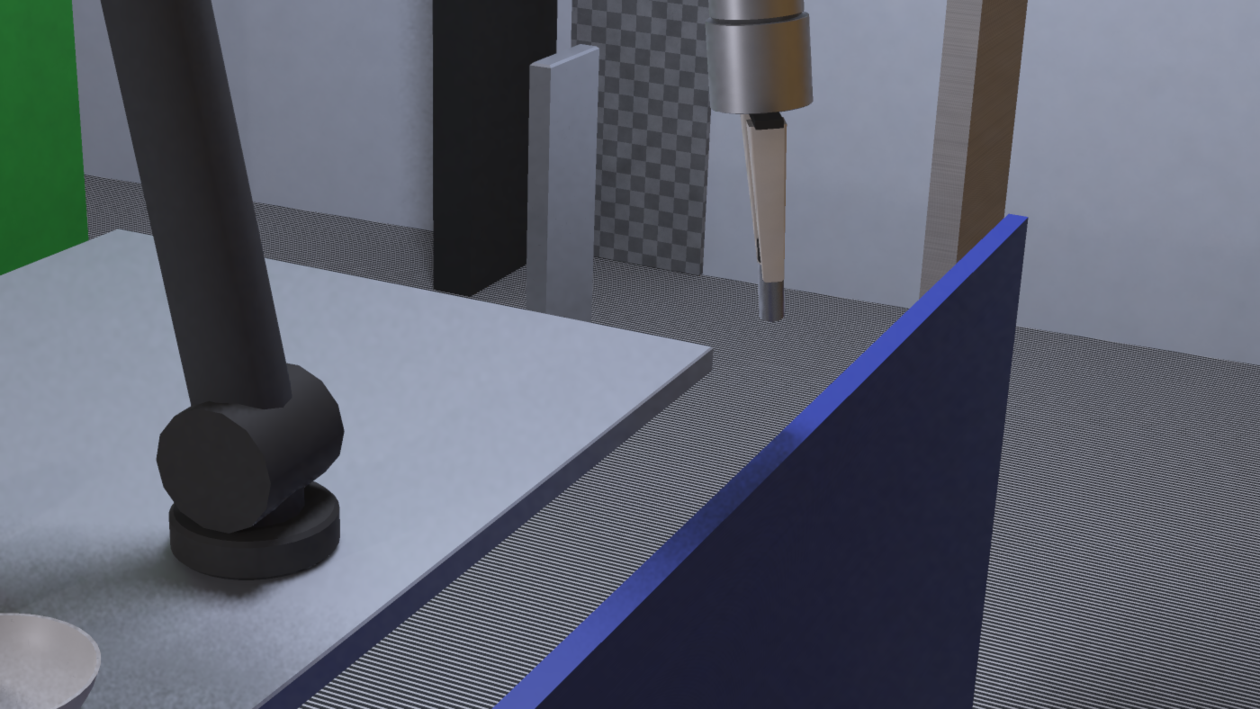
Distance, the point at x=715, y=122 to the point at x=752, y=560 in metres? Digits only. 3.16
The point at x=752, y=560 closer than the point at x=715, y=122? Yes or no? Yes
Let me check the distance from the point at x=409, y=243 to the point at x=305, y=322. Use metres. Digits only. 2.58
Which sits in front relative to the camera, the point at x=409, y=243 or the point at x=82, y=545? point at x=82, y=545
What's the distance from my viewpoint to the point at x=80, y=692 in metres? Digits only. 1.31
Which is the far one, the point at x=284, y=473 or the point at x=305, y=322? point at x=305, y=322
